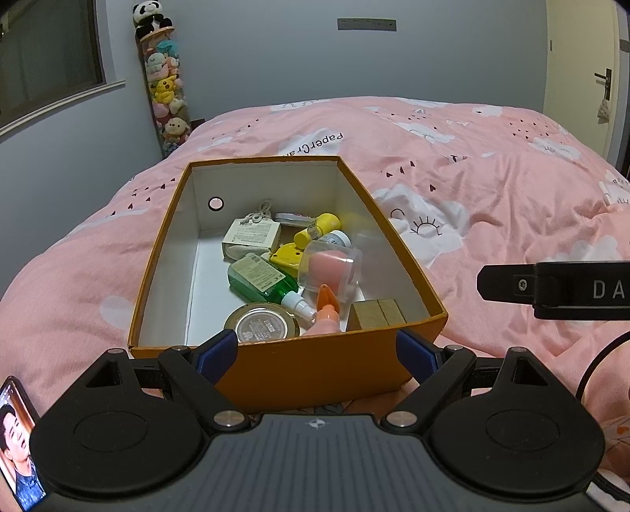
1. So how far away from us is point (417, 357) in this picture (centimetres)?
11.1 cm
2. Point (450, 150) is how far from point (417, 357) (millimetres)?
751 mm
